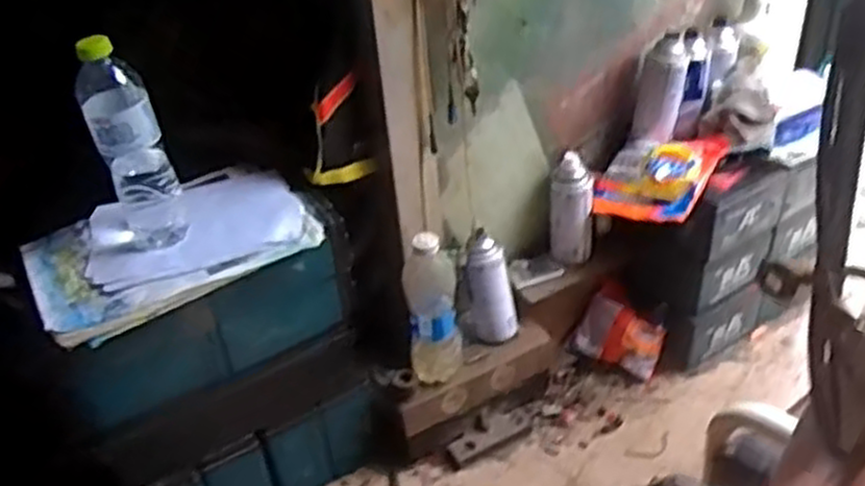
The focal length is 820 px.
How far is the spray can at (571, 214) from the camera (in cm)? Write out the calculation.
Edge pixels: (573, 151), (569, 266)
Physical span ~ 16.3 cm
Span in pixels = sqrt((573 - 569)**2 + (266 - 151)**2) = 115 px
Depth = focal length * physical span / span in pixels = 820 * 16.3 / 115 = 116.2 cm
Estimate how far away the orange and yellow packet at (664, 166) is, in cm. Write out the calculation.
Edge pixels: (596, 178), (725, 156)
Physical span ~ 18.2 cm
Span in pixels = sqrt((725 - 596)**2 + (178 - 156)**2) = 131 px
Depth = focal length * physical span / span in pixels = 820 * 18.2 / 131 = 113.9 cm
